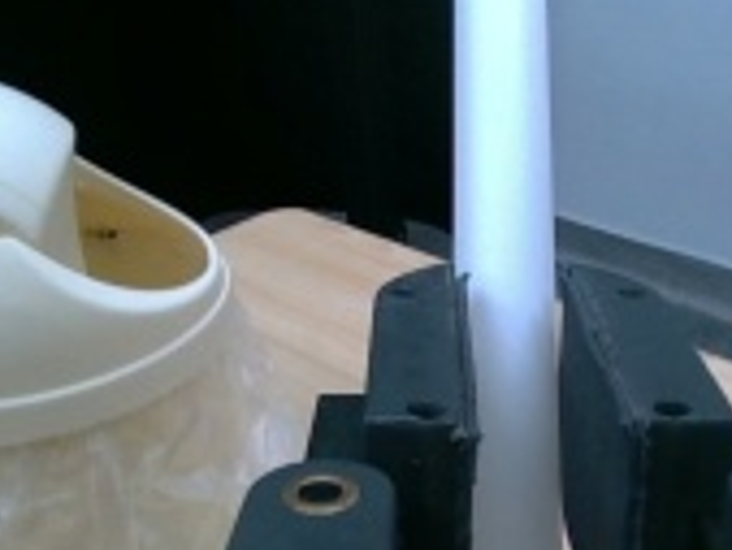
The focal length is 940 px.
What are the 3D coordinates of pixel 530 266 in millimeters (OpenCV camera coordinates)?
(19, -1, 107)

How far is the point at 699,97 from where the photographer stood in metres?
1.543

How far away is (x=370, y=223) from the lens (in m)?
1.759

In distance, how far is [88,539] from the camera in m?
0.309

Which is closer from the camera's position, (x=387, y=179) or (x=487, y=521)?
(x=487, y=521)

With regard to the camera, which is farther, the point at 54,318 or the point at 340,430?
the point at 54,318

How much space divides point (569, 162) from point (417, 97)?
337 mm

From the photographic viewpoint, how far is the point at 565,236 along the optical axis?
6.157 feet

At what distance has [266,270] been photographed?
2.126ft

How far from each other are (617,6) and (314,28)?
0.527m

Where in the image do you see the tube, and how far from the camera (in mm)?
(508, 287), 105 mm

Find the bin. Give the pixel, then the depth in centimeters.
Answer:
(10, 305), 28.1 centimeters

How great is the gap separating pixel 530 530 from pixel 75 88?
63.42 inches

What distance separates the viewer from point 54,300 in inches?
11.18

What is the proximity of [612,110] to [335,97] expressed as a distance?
1.640 ft

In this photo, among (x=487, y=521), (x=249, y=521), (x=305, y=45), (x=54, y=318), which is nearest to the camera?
(x=249, y=521)

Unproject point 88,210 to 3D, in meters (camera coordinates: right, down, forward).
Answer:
(-0.111, -0.026, 0.389)

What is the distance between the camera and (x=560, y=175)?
1.831m

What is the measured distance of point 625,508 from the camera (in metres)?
0.076
